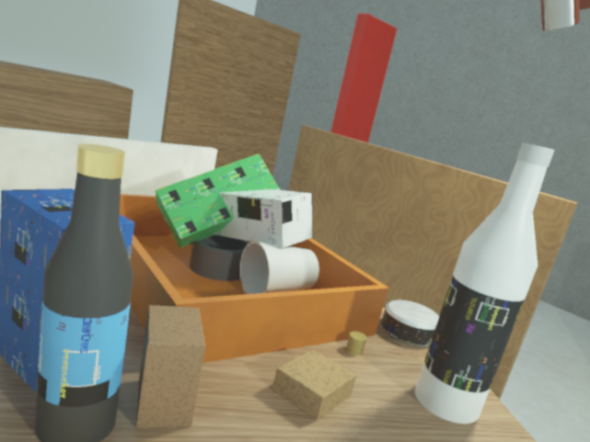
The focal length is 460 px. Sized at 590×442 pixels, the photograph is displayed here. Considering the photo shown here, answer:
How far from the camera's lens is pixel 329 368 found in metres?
0.496

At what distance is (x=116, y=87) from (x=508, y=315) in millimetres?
2233

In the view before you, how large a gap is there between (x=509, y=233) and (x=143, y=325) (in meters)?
0.418

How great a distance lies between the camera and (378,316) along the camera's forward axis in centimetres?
64.2

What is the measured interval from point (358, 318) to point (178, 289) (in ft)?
0.837

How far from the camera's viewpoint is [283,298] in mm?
536

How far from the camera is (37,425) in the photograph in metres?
0.364

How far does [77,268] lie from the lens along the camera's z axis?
325mm

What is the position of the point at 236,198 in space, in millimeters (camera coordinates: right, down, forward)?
(-89, -34, 708)

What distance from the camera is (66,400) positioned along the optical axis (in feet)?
1.140

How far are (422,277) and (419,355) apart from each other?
36.7 centimetres

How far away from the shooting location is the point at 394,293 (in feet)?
3.346

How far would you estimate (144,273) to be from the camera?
1.799 feet

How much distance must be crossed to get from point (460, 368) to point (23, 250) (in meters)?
0.431

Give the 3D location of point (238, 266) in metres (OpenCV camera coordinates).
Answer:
(-0.087, 0.072, 0.725)

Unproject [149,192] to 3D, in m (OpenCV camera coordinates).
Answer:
(-0.303, -0.059, 0.988)

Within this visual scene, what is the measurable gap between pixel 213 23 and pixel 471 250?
2.110 meters

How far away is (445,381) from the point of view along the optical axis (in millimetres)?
488

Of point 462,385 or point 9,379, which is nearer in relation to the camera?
point 9,379
